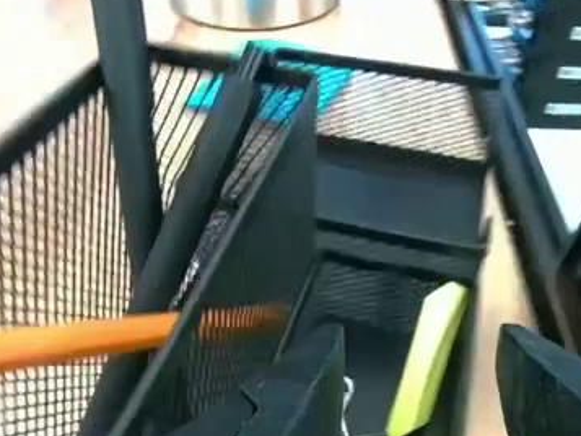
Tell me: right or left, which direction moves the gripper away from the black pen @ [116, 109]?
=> right
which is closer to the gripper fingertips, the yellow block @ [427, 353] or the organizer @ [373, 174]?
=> yellow block
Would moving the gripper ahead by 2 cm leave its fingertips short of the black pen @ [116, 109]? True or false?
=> true
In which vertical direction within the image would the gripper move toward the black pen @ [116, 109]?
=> up
